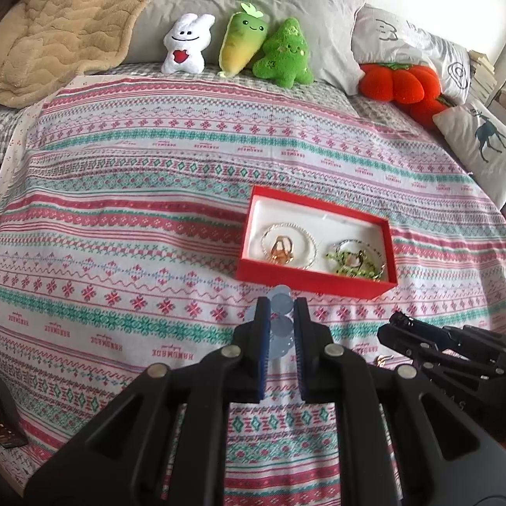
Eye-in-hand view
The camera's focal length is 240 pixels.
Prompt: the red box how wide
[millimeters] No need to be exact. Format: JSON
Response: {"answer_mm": 109}

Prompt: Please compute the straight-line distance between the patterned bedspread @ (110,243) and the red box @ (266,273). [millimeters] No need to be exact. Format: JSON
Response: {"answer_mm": 183}

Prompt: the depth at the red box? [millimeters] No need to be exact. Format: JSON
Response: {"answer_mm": 240}

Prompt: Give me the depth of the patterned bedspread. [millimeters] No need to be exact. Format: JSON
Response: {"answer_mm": 225}

